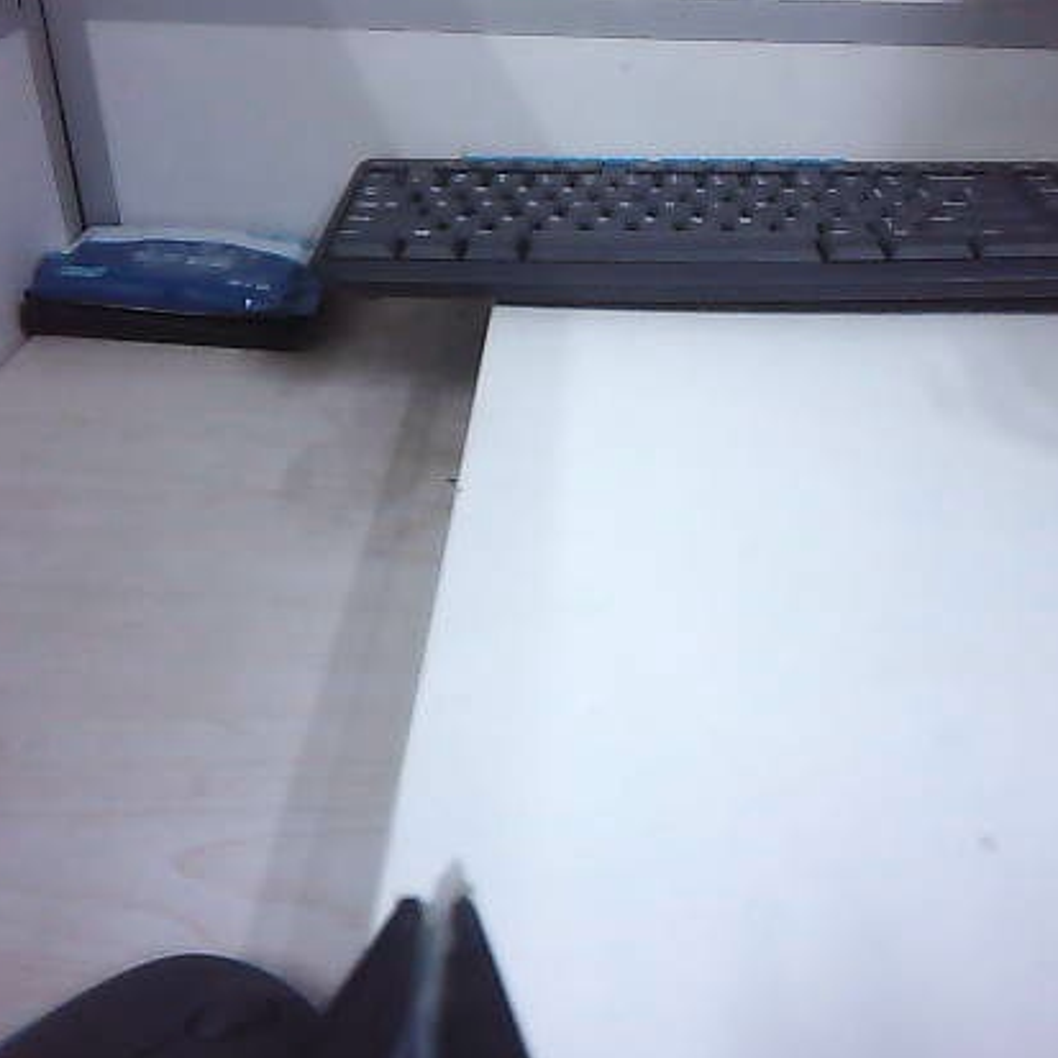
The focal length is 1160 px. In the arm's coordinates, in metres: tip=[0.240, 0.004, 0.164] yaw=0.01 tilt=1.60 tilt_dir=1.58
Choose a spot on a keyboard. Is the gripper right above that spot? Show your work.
Keyboard: at (513, 231)
Going straight down, the gripper lands: below the image
Offset right in the image ≈ -0.009 m
Offset up in the image ≈ 0.385 m
Image right, in the arm's axes = (cos(yaw), sin(yaw)) = (cos(0.01), sin(0.01)) = (1.000, 0.010)
Image up, in the arm's axes = (-sin(yaw), cos(yaw)) = (-0.010, 1.000)
Move = offset right × image right + offset up × image up = -0.009 × (1.000, 0.010) + 0.385 × (-0.010, 1.000) = (-0.013, 0.385) m
Goal = tip + move = (0.240, 0.004) + (-0.013, 0.385) = (0.227, 0.389) m
Length of the move = √((-0.013)² + 0.385²) = 0.385 m
Lined up (within 0.02 m)? 0.385 ≥ 0.02, so no
